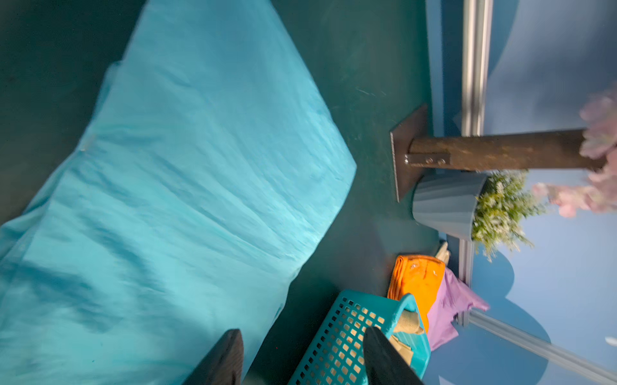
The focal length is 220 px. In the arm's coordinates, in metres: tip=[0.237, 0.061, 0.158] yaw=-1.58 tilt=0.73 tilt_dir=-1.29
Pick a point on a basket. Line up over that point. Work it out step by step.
Basket: pixel (333, 360)
Spot straight below the gripper: (214, 233)
Offset right in the image ≈ 0.123 m
Offset up in the image ≈ -0.201 m
Image right, in the arm's axes = (cos(yaw), sin(yaw)) = (cos(-1.58), sin(-1.58)) = (-0.009, -1.000)
Image up, in the arm's axes = (-sin(yaw), cos(yaw)) = (1.000, -0.009)
Move = offset right × image right + offset up × image up = 0.123 × (-0.009, -1.000) + (-0.201) × (1.000, -0.009) = (-0.202, -0.121) m
Goal = tip + move = (0.237, 0.061) + (-0.202, -0.121) = (0.035, -0.060) m
Length of the move = √((-0.202)² + (-0.121)²) = 0.235 m
Already lined up (within 0.02 m)? 0.235 ≥ 0.02, so no
